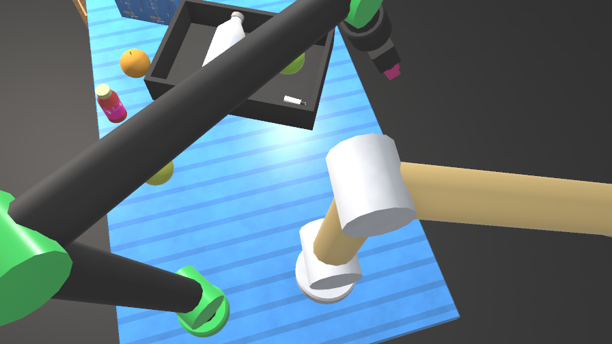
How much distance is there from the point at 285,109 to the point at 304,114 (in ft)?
0.14

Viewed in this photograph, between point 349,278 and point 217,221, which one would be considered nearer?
point 349,278

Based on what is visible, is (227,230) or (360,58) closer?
(227,230)

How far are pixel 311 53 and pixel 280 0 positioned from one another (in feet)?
0.67

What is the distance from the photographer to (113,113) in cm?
102.5

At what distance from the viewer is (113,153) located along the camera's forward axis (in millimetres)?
385

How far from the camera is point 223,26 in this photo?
104.8 centimetres

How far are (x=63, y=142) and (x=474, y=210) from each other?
69.68 inches

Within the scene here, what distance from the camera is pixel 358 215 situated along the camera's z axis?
0.52 metres

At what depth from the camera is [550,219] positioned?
584 mm

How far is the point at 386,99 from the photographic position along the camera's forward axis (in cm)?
200.8

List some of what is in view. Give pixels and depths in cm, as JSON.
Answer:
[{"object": "bottle", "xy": [110, 104], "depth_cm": 100.0}]

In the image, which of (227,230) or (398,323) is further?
(227,230)

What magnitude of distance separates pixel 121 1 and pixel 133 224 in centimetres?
57.6

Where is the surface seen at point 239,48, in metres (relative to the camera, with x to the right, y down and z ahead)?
(-0.068, -0.127, 0.479)

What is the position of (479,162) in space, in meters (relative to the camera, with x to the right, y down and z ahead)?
(0.693, -0.037, 1.873)

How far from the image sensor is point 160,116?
1.357 feet

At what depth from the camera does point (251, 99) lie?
100.3 cm
